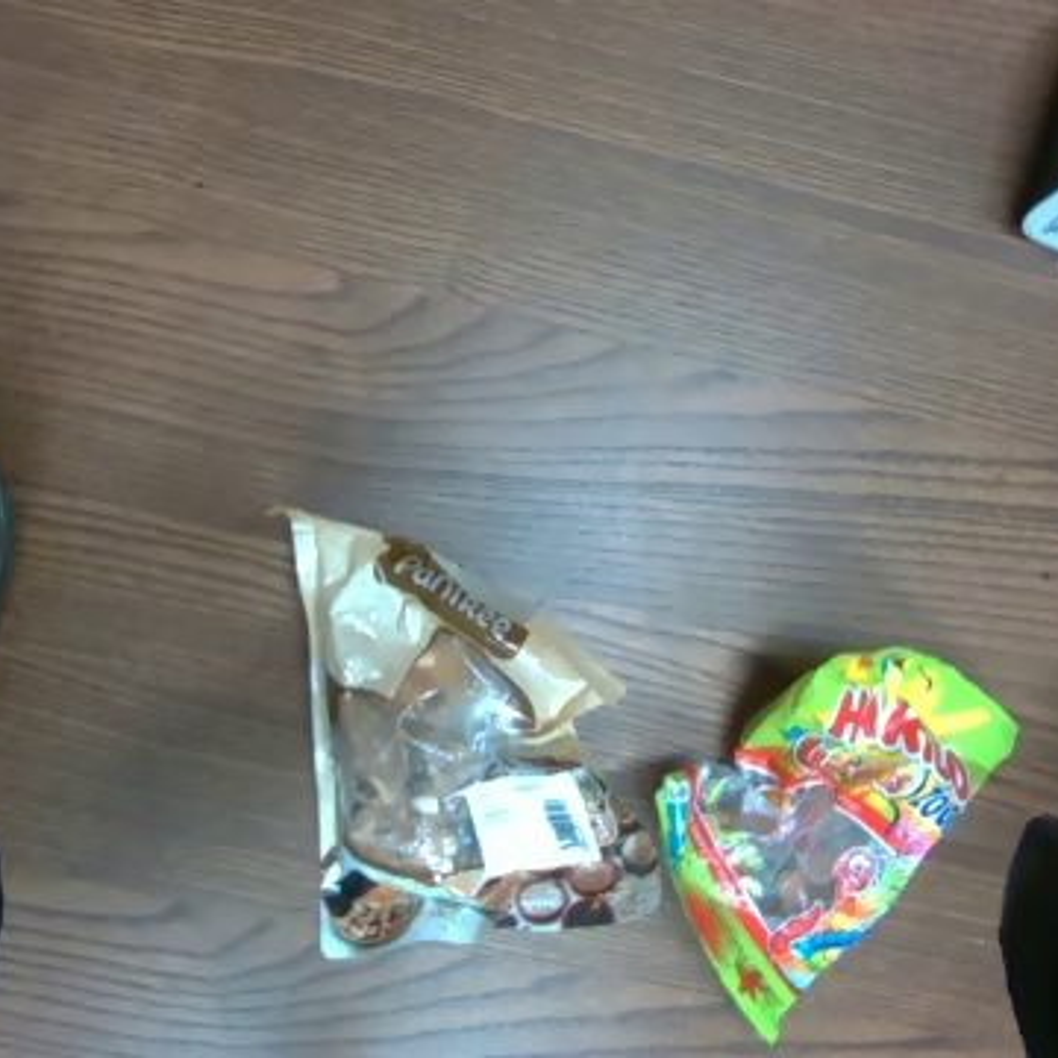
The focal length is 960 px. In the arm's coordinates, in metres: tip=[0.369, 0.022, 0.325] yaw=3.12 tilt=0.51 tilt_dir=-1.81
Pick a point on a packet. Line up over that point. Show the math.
Packet: at (800, 827)
Spot straight below the gripper: (398, 639)
Error right in the image ≈ 0.169 m
Error up in the image ≈ -0.076 m
Image right, in the arm's axes = (cos(yaw), sin(yaw)) = (cos(3.12), sin(3.12)) = (-1.000, 0.022)
Image up, in the arm's axes = (-sin(yaw), cos(yaw)) = (-0.022, -1.000)
Move = error right · image right + error up · image up = 0.169 · (-1.000, 0.022) + (-0.076) · (-0.022, -1.000) = (-0.167, 0.080) m
Target = tip + move = (0.369, 0.022) + (-0.167, 0.080) = (0.202, 0.102) m
Length of the move = √((-0.167)² + 0.080²) = 0.185 m
Lined up before the move (within 0.02 m)? 0.185 ≥ 0.02, so no
